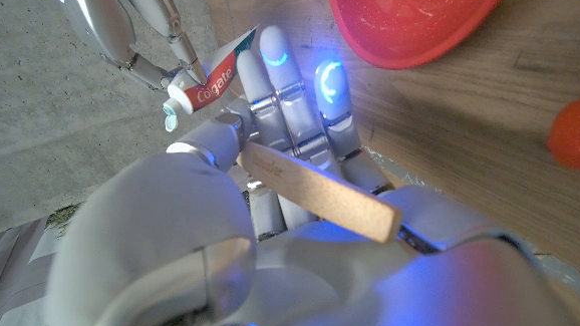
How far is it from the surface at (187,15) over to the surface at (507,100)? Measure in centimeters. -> 90.3 cm
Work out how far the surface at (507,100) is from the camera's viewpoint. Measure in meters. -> 0.174 m
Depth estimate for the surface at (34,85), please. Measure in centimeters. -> 68.4 cm
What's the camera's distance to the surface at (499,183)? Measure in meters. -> 0.196 m
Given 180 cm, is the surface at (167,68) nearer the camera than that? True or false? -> True
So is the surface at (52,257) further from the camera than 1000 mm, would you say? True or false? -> False
